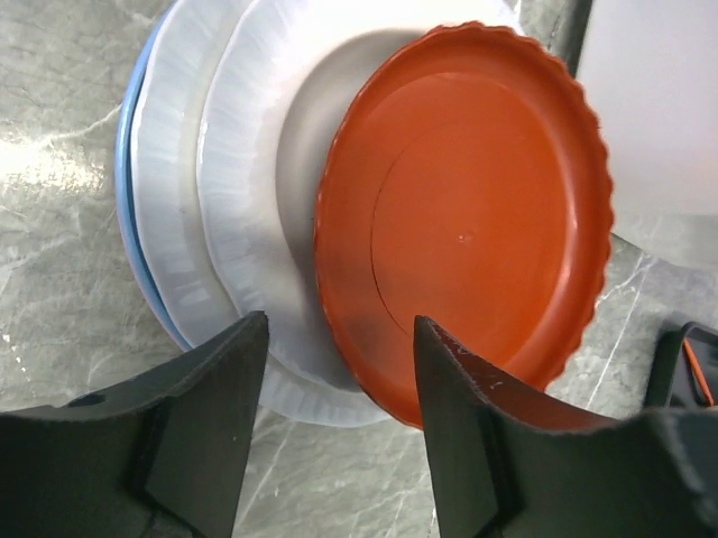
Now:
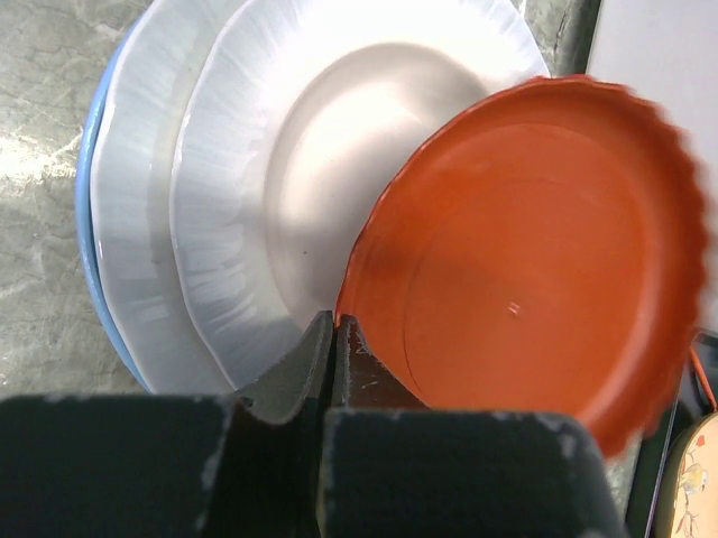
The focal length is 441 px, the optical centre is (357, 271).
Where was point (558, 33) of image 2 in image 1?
[551, 33]
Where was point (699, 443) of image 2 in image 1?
hidden
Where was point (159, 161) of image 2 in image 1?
[189, 122]
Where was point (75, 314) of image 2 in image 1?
[106, 269]
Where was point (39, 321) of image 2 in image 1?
[75, 273]
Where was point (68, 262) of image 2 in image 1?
[102, 222]
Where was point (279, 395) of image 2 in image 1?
on the gripper
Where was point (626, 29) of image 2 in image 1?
[614, 29]
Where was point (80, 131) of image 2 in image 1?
[115, 106]
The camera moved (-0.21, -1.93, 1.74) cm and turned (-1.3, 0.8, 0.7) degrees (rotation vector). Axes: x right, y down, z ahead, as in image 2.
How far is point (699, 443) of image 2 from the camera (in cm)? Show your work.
Same point in image 1: hidden, so can't triangulate
Depth by eye ≈ 51.0 cm
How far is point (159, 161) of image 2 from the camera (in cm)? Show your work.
Same point in image 1: (189, 122)
Lens distortion: small
With the camera's turn undone = (189, 122) rotated by (1.3, -0.8, -0.7) degrees = (179, 112)
Disparity in y = 112 − 161 = -49 px
Pixels from centre = 112 − 271 = -159 px
Depth = (focal length × move down − pixels from centre × move ahead) / disparity = (441 × (-1.93) − (-159) × 1.74) / (-49) = (-851.13 − (-276.66)) / (-49) = -574.47 / (-49) = 11.7 cm
